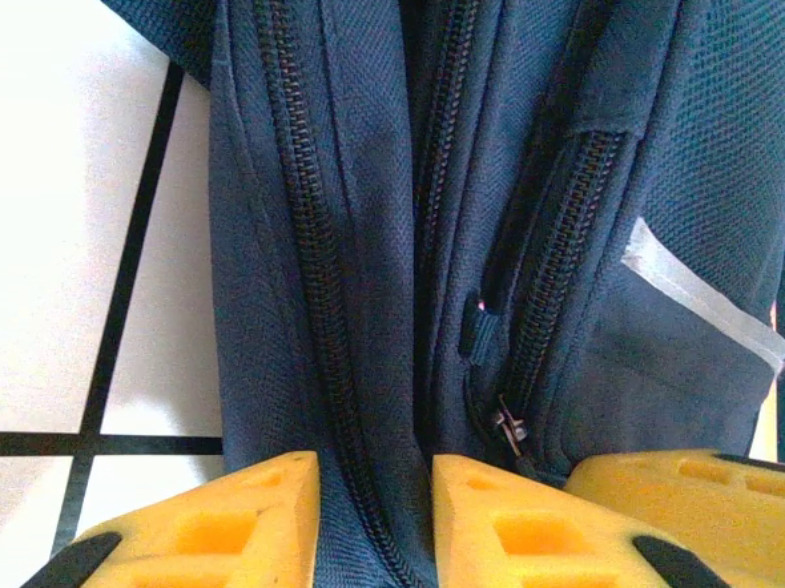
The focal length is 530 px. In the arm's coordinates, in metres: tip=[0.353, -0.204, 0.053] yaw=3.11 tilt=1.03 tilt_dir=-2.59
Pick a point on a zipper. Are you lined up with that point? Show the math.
Zipper: pixel (310, 233)
Spot straight below the gripper: (221, 443)
Offset right in the image ~ -0.008 m (measured parallel to the ground, though from here the point appears right of the landing spot)
Offset up in the image ~ 0.044 m
Image right, in the arm's axes = (cos(yaw), sin(yaw)) = (cos(3.11), sin(3.11)) = (-1.000, 0.032)
Image up, in the arm's axes = (-sin(yaw), cos(yaw)) = (-0.032, -1.000)
Move = offset right * image right + offset up * image up = -0.008 * (-1.000, 0.032) + 0.044 * (-0.032, -1.000) = (0.007, -0.044) m
Goal = tip + move = (0.353, -0.204) + (0.007, -0.044) = (0.360, -0.248) m
Length of the move = sqrt(0.007**2 + (-0.044)**2) = 0.045 m
Lined up (within 0.02 m)? 0.045 >= 0.02, so no
